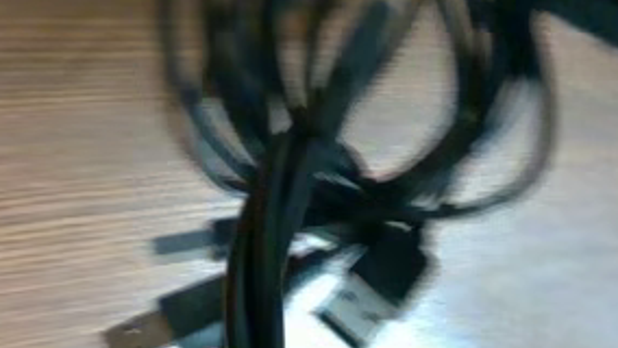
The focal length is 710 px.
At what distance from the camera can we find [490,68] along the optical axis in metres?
0.22

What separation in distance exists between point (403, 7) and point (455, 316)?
0.404 feet

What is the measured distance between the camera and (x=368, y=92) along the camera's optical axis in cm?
22.2

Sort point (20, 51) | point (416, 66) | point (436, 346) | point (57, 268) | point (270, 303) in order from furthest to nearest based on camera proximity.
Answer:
point (436, 346), point (416, 66), point (57, 268), point (20, 51), point (270, 303)

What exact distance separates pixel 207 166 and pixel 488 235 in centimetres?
11.9

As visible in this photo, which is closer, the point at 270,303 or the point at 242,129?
the point at 270,303

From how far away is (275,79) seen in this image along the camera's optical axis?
0.620 ft

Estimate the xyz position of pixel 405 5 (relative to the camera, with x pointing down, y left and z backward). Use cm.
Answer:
(-5.1, -2.9, -21.3)

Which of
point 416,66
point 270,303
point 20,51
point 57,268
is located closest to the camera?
point 270,303

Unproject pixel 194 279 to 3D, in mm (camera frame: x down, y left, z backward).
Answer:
(32, 35, -213)

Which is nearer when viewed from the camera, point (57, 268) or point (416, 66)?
point (57, 268)

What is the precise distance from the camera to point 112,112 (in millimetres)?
186

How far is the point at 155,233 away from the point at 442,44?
0.11 meters

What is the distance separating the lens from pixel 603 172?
0.29 metres

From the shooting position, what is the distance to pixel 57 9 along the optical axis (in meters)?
0.17

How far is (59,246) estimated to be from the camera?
0.19 m

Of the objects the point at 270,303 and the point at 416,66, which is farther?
the point at 416,66

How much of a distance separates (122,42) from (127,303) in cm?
7.6

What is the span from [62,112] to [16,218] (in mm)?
31

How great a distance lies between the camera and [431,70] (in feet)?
0.76

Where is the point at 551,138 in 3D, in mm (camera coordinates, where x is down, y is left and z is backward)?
(-14, -90, -269)

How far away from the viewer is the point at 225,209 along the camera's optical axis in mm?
212
